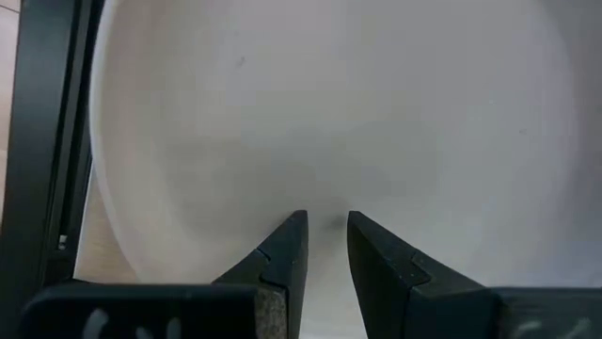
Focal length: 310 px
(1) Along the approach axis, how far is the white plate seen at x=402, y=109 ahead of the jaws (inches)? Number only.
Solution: 0.9
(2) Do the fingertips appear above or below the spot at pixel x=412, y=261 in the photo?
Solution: above
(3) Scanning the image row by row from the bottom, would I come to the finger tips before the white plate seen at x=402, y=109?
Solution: yes
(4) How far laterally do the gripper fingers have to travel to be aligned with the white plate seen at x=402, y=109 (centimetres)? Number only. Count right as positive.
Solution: +2.8
